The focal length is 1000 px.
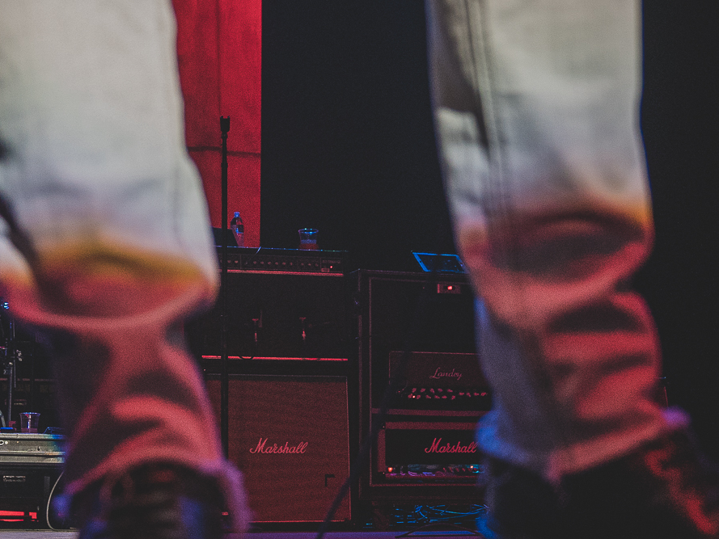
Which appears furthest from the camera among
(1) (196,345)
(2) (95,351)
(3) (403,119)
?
(3) (403,119)

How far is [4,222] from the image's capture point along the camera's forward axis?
69 centimetres

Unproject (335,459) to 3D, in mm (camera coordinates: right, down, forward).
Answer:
(-93, 719, 3771)

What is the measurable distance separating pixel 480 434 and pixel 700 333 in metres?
3.47

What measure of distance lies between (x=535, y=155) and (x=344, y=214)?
444 cm

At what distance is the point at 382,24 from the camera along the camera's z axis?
513cm

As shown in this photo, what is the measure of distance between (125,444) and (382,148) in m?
4.53

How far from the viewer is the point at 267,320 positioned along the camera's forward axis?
12.4 feet

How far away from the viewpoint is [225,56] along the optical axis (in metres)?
5.31

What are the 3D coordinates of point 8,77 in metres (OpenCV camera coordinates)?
(-0.24, -0.13, 0.66)

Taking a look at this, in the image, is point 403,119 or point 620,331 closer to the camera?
point 620,331

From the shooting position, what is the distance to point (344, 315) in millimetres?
3887

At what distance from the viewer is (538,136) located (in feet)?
2.23

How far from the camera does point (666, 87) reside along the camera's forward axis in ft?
13.6

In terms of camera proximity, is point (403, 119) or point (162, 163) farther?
point (403, 119)

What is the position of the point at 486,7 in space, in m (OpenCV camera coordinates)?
(0.09, -0.19, 0.71)

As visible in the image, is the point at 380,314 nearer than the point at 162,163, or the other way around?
the point at 162,163

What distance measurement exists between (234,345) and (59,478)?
2.75 ft

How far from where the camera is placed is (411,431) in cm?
383

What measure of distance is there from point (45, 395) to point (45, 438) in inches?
31.0

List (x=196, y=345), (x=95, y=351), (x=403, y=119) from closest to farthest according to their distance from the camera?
1. (x=95, y=351)
2. (x=196, y=345)
3. (x=403, y=119)

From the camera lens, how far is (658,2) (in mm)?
4165

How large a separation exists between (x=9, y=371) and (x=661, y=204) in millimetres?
2831
